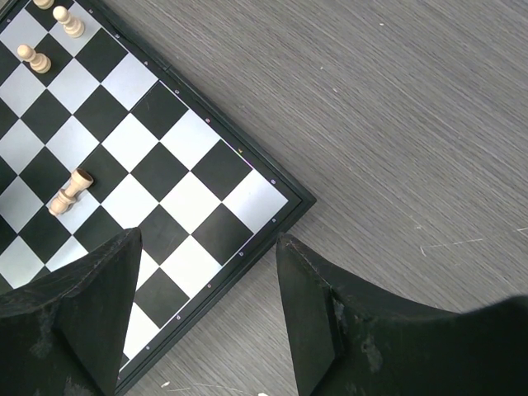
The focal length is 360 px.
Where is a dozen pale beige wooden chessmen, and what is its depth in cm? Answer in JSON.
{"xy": [81, 179], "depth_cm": 28.2}
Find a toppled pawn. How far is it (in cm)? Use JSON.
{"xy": [40, 62], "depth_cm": 30.0}
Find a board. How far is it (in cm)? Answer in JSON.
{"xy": [107, 115], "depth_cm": 29.7}
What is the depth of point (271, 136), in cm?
29.6
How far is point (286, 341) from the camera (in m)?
0.286
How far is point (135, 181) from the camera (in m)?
0.290
